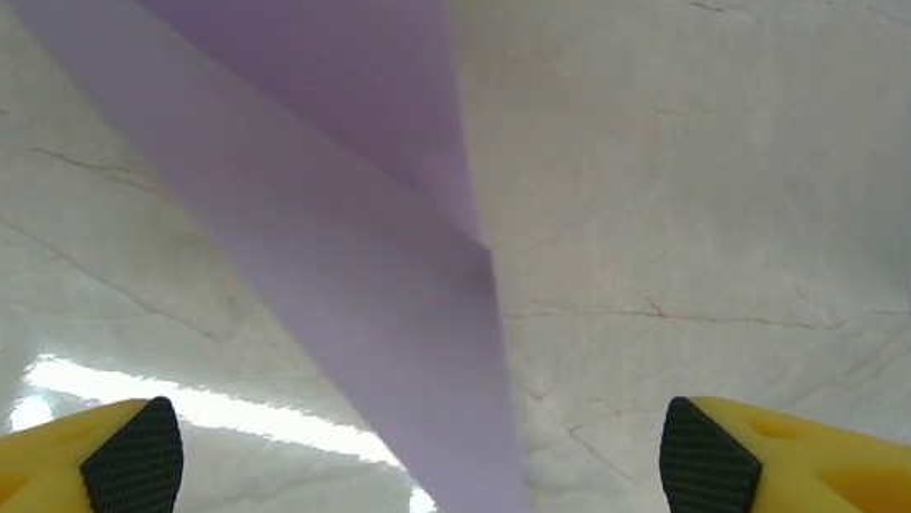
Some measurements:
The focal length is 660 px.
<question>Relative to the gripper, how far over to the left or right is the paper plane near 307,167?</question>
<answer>Left: 24 millimeters</answer>
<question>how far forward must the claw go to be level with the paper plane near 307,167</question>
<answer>65 millimeters</answer>
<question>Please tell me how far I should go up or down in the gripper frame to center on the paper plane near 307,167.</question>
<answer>Up: 12 millimeters</answer>
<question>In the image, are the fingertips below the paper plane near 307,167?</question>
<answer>Yes</answer>
